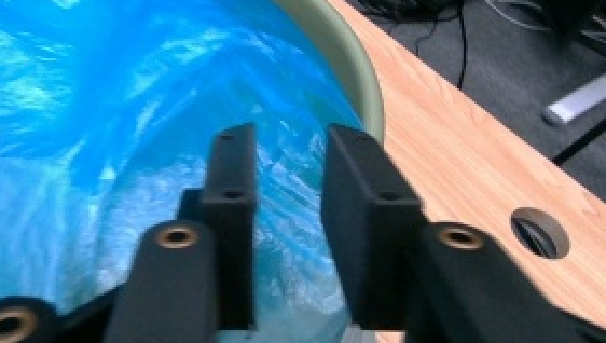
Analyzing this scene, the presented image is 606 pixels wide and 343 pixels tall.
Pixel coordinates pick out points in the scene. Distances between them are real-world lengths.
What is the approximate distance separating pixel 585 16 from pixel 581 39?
15.22 inches

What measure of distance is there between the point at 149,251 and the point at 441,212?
375 mm

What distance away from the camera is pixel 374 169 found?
0.087 meters

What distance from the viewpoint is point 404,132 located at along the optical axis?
1.519 ft

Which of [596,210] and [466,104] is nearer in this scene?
[596,210]

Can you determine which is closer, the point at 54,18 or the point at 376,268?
the point at 376,268

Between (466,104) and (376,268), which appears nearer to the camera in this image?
(376,268)

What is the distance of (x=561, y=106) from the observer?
5.018ft

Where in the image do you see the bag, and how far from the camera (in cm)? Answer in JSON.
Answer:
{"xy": [35, 102], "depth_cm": 13.4}

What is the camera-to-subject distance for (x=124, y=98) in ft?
0.454

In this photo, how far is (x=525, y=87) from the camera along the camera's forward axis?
161.9cm

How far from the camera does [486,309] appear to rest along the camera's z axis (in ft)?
0.195

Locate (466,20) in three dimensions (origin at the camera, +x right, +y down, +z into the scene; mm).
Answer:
(606, -567, 1809)

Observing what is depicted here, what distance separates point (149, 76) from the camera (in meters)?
0.144

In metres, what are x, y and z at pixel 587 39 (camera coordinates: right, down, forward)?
(1.042, -0.490, 1.843)

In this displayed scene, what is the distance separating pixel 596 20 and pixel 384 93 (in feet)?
5.985

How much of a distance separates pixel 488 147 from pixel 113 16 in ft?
1.321

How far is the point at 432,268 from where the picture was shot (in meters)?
0.069
